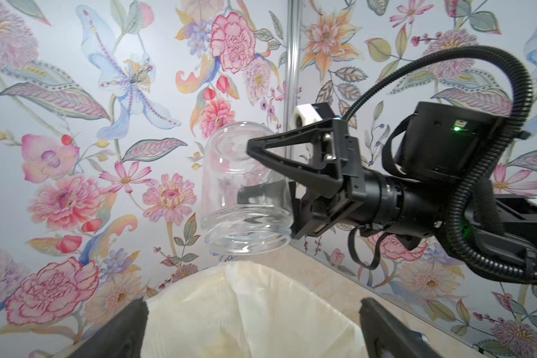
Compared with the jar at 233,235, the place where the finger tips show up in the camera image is lower.
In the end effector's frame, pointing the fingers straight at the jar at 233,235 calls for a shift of 2 cm left and 3 cm down.
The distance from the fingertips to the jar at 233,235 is 9 cm.
